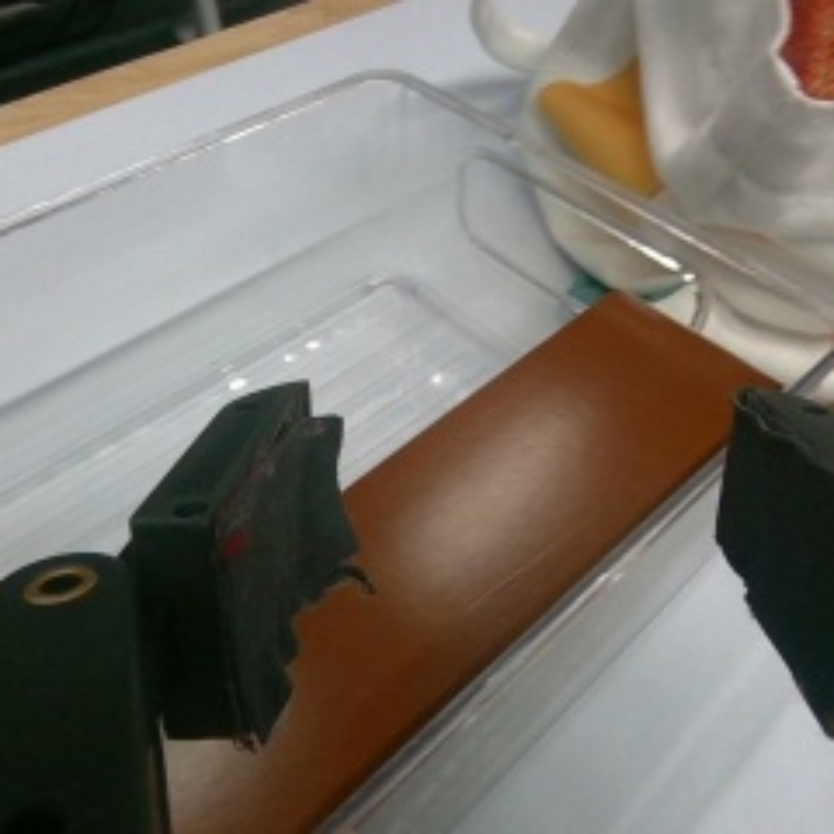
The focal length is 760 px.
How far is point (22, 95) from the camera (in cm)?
156.5
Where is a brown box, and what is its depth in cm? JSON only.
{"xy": [505, 522], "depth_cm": 14.7}
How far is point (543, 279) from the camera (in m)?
0.29
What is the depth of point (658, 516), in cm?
15.1
